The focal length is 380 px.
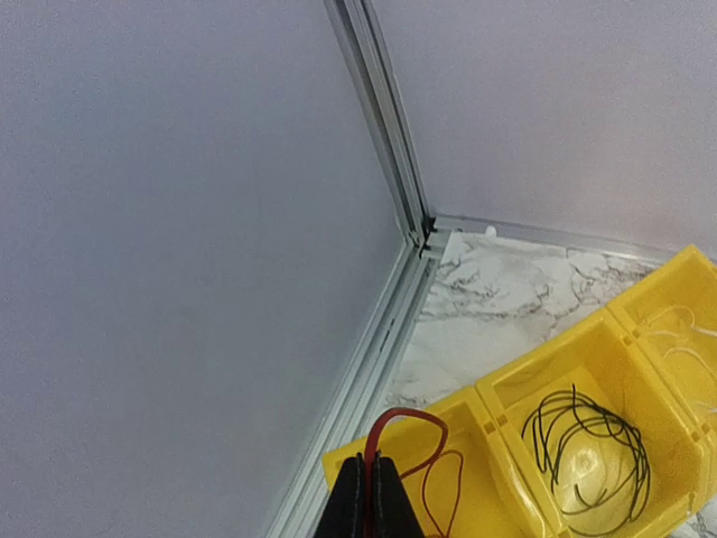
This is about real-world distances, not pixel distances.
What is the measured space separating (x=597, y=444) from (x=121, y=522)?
36.2cm

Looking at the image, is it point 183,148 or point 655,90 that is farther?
point 655,90

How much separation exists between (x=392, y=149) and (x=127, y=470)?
385 millimetres

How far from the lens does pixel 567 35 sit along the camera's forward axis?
0.235m

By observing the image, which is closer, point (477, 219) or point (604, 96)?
point (604, 96)

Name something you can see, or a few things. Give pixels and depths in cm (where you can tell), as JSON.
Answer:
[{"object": "yellow bin", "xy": [493, 395], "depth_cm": 23.9}, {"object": "thin red wire", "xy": [399, 415]}]

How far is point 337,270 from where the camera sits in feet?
1.231

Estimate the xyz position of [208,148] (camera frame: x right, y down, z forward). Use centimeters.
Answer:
(-9.9, -8.0, 21.5)

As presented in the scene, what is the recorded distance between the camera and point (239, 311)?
265 mm

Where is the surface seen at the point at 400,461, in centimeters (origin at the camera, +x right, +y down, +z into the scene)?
(2.9, 15.2, 28.7)

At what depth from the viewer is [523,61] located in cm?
27.3

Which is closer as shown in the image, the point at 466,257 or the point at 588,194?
the point at 588,194

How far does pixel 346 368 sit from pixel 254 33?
0.341 meters

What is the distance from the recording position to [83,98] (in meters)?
0.136

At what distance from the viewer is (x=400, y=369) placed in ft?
1.179

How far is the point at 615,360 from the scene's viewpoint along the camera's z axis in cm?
24.2

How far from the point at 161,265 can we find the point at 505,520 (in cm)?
30.7

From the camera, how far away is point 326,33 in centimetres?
28.9
